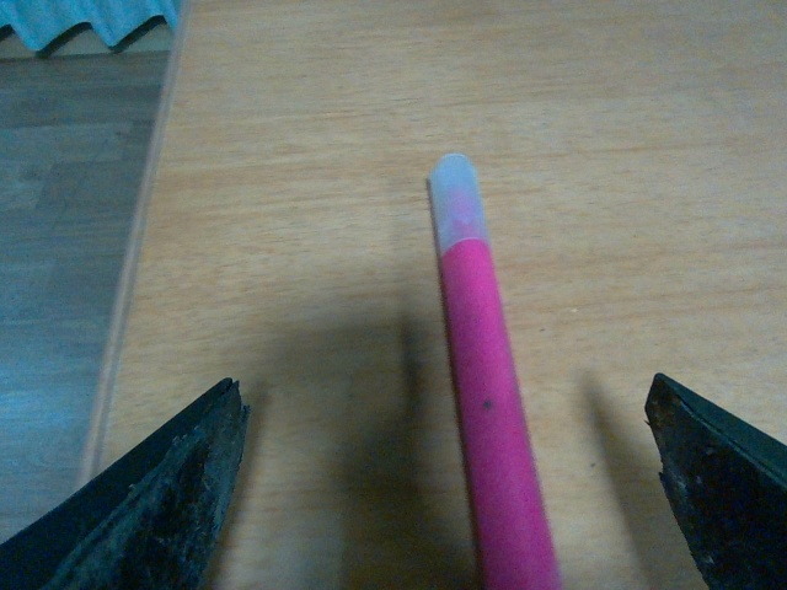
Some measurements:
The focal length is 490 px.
[INFO] the marker seen at (486, 395) horizontal side vs hand: right
